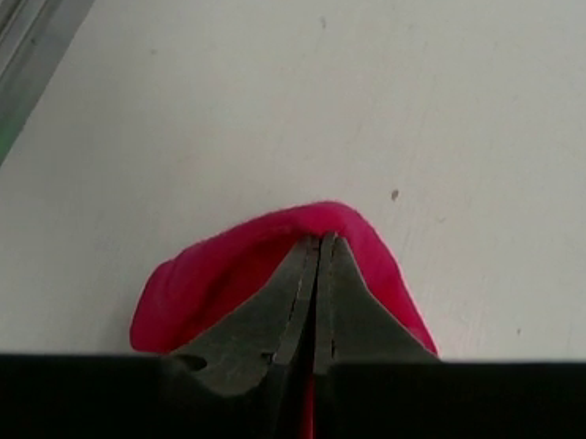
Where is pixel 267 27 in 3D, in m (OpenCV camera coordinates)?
(-0.015, -0.118, 0.376)

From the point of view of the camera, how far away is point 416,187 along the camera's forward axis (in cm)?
35.1

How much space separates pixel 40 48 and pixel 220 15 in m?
0.106

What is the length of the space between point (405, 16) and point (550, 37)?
3.86 inches

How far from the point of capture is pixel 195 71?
0.364 m

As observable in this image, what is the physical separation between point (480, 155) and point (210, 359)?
1.018ft

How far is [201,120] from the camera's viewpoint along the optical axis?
356 millimetres

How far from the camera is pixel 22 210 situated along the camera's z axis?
336mm

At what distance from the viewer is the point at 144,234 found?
1.099 ft

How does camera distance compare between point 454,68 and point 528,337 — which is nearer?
point 528,337

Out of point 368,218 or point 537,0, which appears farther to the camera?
point 537,0

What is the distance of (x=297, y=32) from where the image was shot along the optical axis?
1.234 ft

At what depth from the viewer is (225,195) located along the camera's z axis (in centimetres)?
34.3

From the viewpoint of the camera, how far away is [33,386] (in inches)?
1.36

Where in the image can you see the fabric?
(198,278)

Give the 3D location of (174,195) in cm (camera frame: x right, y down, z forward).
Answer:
(-6.3, -1.4, 34.2)

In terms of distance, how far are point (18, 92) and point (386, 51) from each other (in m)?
0.215
